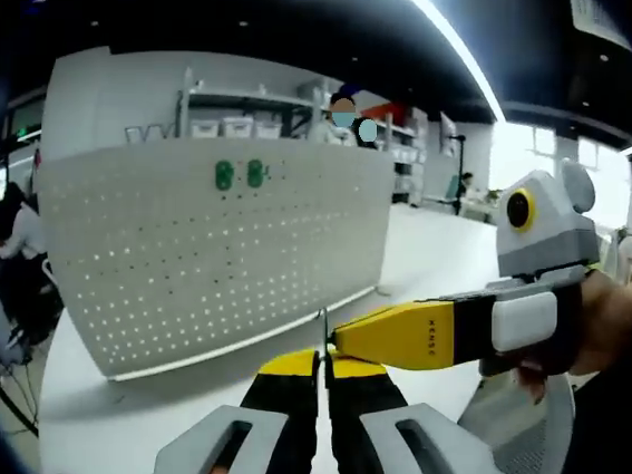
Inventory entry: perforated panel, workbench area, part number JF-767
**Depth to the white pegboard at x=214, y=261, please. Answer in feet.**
1.1ft.

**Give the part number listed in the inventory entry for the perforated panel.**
JF-767

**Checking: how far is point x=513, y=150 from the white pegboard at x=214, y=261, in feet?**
18.5ft.

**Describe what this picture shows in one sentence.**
A gripper with yellow-tipped jaws and a second handheld yellow, black and grey device meet over a white table, with an upright perforated board and a bright workshop or office space behind them.

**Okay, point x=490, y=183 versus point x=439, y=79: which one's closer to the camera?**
Point x=439, y=79.

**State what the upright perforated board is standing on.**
The perforated board is standing on the white table.

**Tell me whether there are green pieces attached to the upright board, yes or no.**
Yes, there are.

